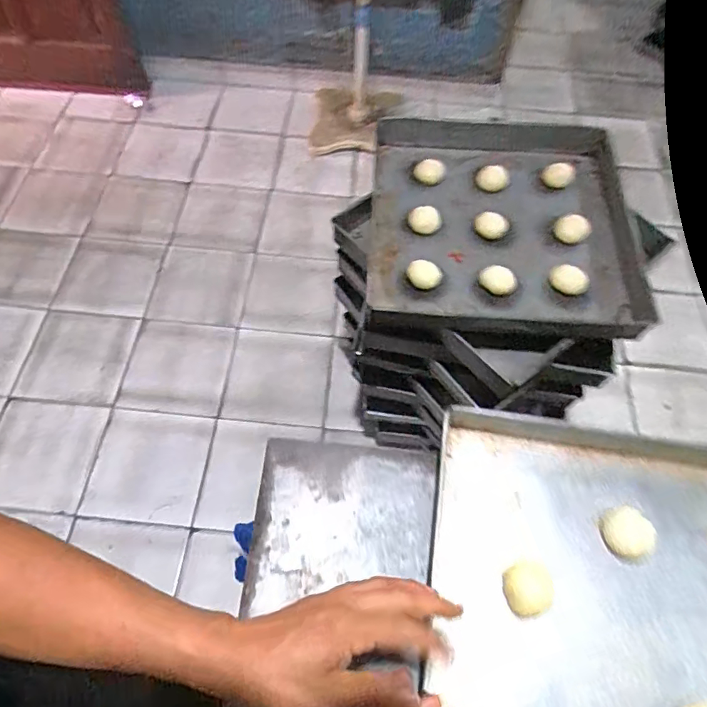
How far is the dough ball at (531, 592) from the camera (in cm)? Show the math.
Edge pixels: (527, 559), (527, 618)
Actual span ~ 6.5 cm
Apparent span = 618 - 559 = 59 px
Focal length ~ 500 px
Distance = focal length * actual span / apparent span = 500 * 6.5 / 59 = 55.1 cm
